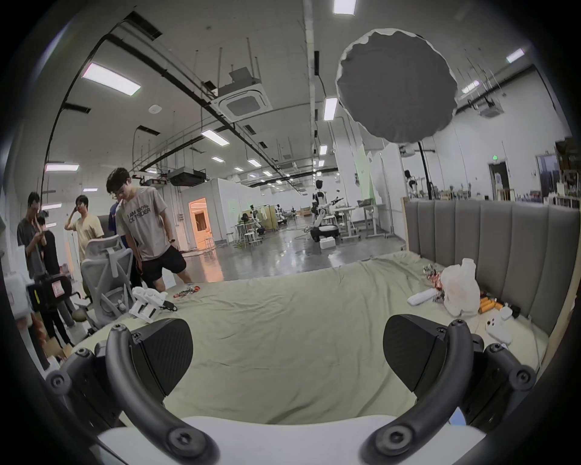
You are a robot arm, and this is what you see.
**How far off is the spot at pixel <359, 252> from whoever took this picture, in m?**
Approx. 2.818 m

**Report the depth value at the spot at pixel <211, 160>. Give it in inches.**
Approx. 283.8 in

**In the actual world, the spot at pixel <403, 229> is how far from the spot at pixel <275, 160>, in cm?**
Approx. 680.4 cm

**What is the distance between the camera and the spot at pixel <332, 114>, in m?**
Approx. 3.959 m

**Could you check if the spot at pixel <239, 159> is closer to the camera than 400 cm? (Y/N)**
N

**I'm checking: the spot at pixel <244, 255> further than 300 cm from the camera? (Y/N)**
Y

